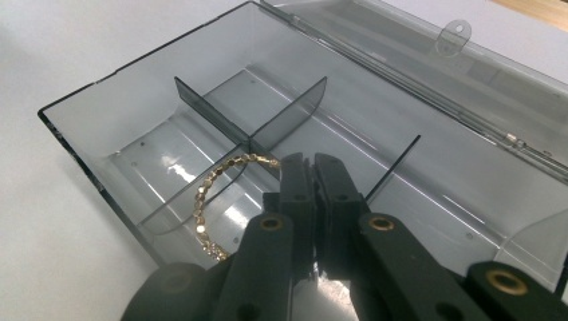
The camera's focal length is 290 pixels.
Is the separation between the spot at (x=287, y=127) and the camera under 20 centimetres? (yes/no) yes
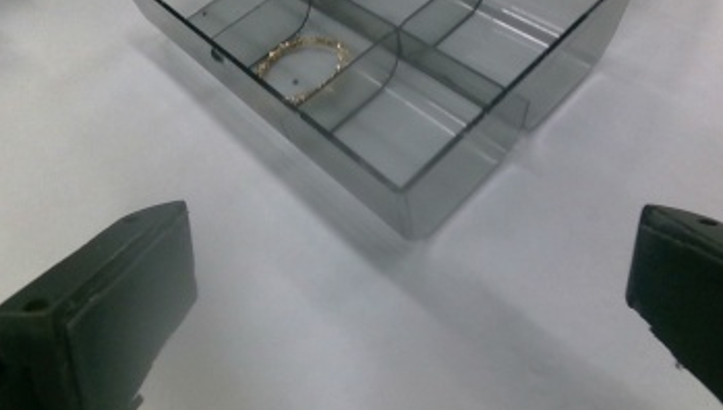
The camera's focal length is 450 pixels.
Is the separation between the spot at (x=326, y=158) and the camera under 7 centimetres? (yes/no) no
